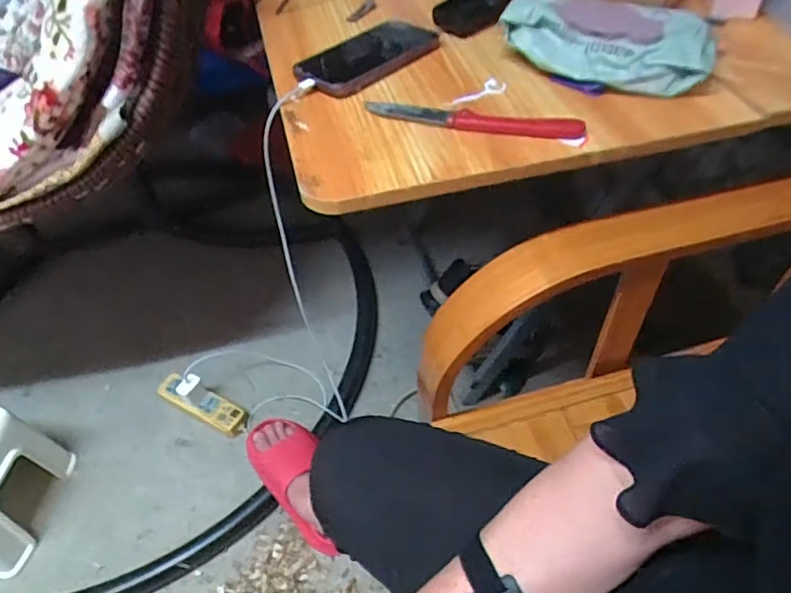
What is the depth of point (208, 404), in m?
1.099
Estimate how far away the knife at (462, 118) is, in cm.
53.2
